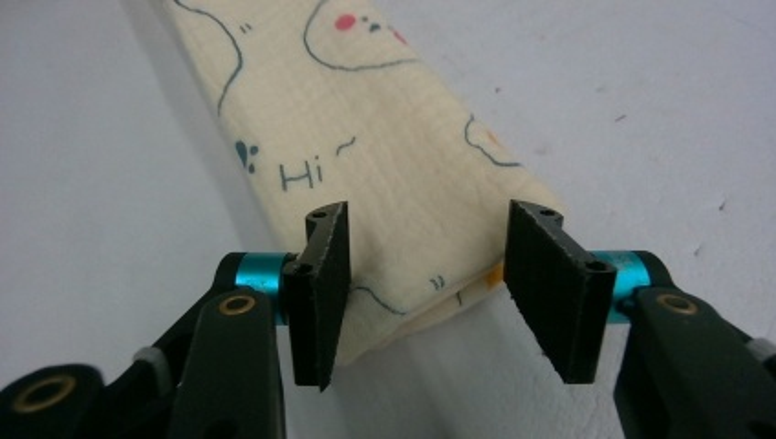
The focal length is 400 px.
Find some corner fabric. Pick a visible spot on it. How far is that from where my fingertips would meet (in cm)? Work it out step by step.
Where the fingertips would meet: at (418, 242), depth ≈ 11.2 cm
Corner fabric: at (348, 127), depth ≈ 15.1 cm
Forward = object depth - fingertip depth = 15.1 - 11.2 = 3.9 cm
Right of the fingertips ≈ -2.4 cm
Down from the fingertips ≈ -4.1 cm
Total distance = √(forward² + right² + down²) = √(3.9² + (-2.4)² + (-4.1)²) = 6.1 cm
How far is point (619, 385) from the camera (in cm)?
7.1
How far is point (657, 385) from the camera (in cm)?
5.7
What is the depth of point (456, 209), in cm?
11.6
